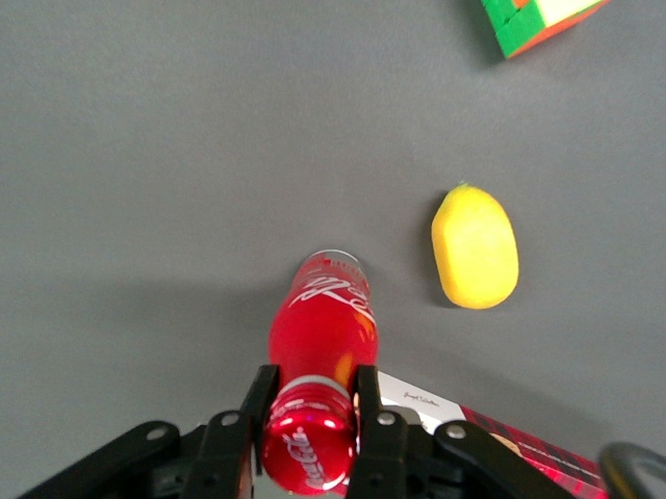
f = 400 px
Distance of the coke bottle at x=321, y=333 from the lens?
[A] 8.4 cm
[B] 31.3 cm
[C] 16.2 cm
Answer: C
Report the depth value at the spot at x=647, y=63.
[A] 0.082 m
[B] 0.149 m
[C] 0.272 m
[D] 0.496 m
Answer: C
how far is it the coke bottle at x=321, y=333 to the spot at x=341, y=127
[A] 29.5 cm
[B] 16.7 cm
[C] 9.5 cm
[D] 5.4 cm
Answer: B
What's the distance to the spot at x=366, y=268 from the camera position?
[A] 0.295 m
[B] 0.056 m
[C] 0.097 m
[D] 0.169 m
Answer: A
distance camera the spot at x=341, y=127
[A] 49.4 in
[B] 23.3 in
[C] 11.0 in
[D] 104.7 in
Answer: C
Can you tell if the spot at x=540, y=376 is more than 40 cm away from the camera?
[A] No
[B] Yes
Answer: A
